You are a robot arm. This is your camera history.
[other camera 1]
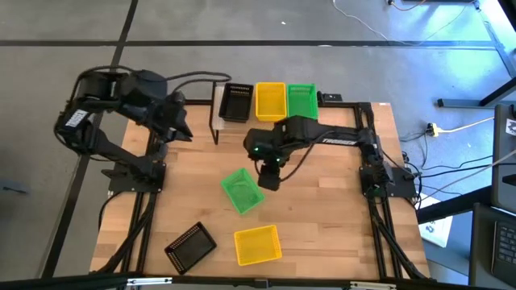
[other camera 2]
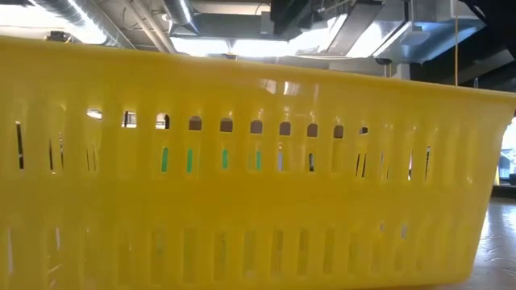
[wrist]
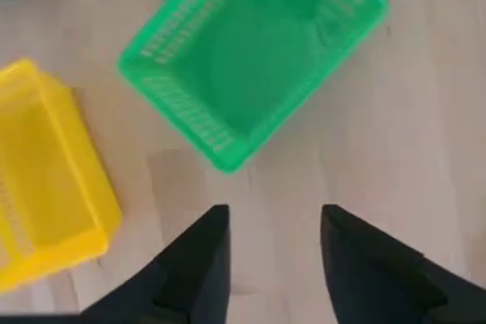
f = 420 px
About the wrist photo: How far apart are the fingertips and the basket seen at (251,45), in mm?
243
